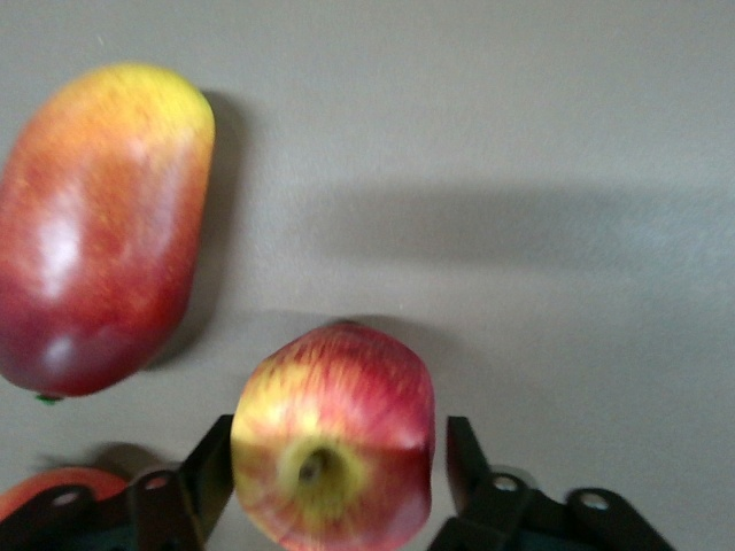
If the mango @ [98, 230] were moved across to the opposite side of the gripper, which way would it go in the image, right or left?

right

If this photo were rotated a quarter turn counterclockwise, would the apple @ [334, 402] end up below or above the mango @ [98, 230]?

above

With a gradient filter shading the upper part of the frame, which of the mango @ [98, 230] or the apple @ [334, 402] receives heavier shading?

the mango

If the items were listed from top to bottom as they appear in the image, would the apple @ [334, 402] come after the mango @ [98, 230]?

yes

